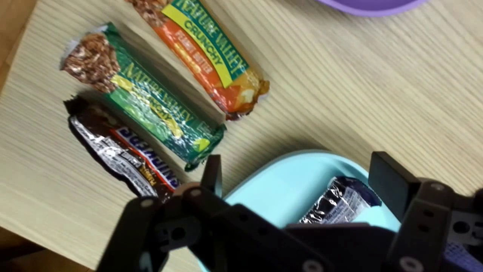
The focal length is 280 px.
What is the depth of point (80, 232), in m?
0.292
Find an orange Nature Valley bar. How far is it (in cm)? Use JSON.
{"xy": [180, 19], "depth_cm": 18.6}
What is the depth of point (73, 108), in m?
0.210
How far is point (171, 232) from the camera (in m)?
0.103
